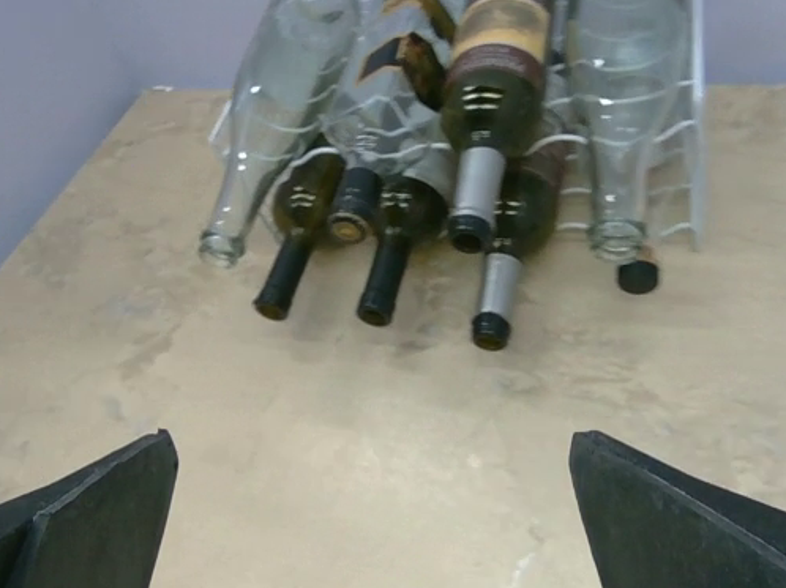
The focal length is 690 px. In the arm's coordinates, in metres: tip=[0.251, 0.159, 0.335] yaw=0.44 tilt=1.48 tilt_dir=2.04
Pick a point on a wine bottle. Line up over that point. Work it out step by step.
Wine bottle: at (414, 208)
Where the gripper would land: below the image
Error right in the image ≈ -0.045 m
Error up in the image ≈ 0.337 m
Image right, in the arm's axes = (cos(yaw), sin(yaw)) = (cos(0.44), sin(0.44)) = (0.905, 0.426)
Image up, in the arm's axes = (-sin(yaw), cos(yaw)) = (-0.426, 0.905)
Move = error right × image right + error up × image up = -0.045 × (0.905, 0.426) + 0.337 × (-0.426, 0.905) = (-0.184, 0.286) m
Target = tip + move = (0.251, 0.159) + (-0.184, 0.286) = (0.067, 0.445) m
Length of the move = √((-0.184)² + 0.286²) = 0.340 m
Lined up to begin with (within 0.02 m)? 0.340 ≥ 0.02, so no
